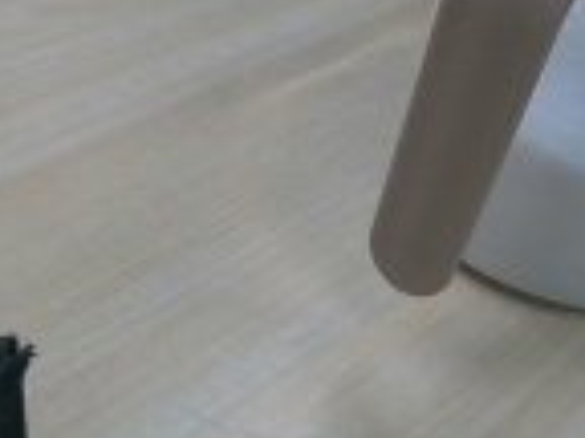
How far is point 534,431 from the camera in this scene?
0.567 feet

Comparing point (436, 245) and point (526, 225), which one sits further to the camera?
point (526, 225)

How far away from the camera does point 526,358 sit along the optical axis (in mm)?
187

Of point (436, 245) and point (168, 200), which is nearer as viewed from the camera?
point (436, 245)

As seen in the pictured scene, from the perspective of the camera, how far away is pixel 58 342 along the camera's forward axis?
0.575ft

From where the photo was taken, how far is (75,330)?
7.01 inches

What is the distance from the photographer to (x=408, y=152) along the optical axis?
0.150 m

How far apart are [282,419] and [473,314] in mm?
52

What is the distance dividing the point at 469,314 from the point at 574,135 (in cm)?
4.6

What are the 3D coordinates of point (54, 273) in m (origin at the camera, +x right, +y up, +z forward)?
(-0.051, -0.012, 0.188)

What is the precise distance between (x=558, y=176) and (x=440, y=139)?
44 millimetres

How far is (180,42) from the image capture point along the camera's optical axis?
0.843 feet

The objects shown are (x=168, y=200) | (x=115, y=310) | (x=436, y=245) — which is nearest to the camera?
(x=436, y=245)

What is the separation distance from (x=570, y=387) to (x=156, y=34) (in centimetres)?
15.1

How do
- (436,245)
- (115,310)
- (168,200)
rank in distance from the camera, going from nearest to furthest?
(436,245) → (115,310) → (168,200)

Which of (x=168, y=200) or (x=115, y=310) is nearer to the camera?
(x=115, y=310)

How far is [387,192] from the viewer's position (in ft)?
0.516

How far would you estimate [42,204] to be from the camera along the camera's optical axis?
0.668 feet

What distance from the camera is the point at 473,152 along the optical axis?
142 mm

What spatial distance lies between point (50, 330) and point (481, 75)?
98mm

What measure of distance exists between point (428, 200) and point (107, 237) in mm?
81

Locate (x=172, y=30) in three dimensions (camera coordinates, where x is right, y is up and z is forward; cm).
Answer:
(-3.5, 5.4, 26.1)

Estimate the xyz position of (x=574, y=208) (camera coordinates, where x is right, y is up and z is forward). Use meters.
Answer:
(0.056, 0.002, 0.180)
